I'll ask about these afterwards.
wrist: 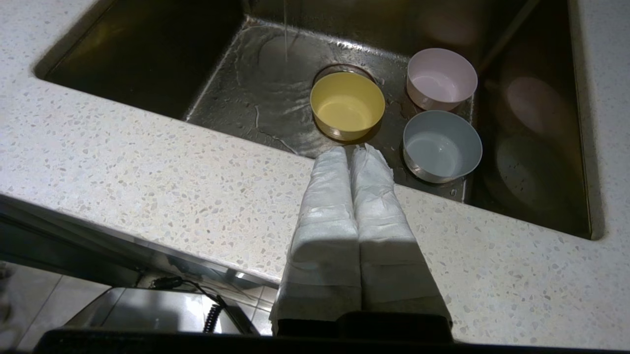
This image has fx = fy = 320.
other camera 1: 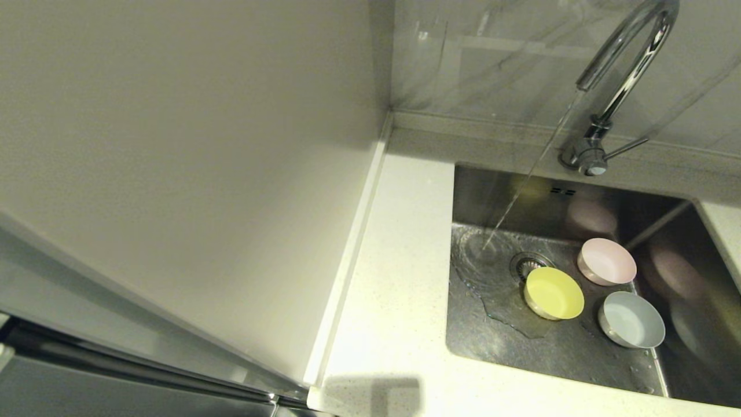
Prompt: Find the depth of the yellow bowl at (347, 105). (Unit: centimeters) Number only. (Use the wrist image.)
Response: 56.3

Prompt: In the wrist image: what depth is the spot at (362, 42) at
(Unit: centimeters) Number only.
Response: 62.4

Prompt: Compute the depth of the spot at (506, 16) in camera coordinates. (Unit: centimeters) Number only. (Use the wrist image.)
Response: 50.0

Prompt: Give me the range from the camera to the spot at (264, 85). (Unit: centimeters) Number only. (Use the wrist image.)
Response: 59.0

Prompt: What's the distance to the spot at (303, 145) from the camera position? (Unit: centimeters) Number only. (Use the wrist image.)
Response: 53.4

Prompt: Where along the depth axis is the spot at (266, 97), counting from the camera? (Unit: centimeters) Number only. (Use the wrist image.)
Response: 57.7

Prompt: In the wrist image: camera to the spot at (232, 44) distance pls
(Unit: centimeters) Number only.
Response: 62.9

